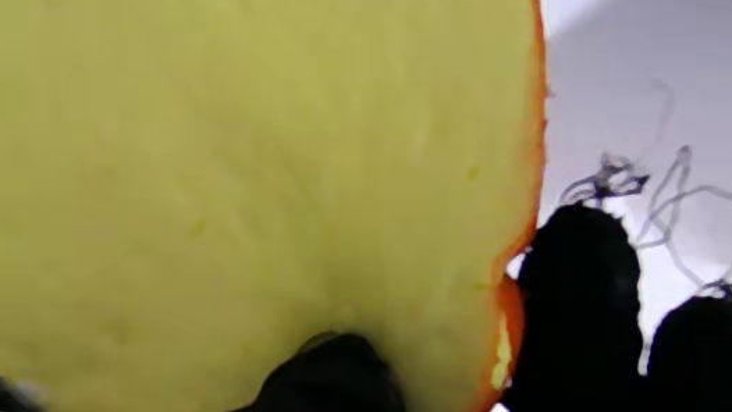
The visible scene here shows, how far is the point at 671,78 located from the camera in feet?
2.377

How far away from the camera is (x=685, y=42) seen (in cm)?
72.9

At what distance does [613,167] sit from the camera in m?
0.738

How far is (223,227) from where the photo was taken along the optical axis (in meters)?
0.117

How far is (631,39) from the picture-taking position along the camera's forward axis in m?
0.770

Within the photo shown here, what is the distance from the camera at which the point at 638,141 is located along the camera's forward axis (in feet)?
2.387

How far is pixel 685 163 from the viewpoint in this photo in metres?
0.683

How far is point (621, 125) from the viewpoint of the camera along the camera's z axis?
2.450 feet

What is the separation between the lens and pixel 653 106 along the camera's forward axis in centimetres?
72.9
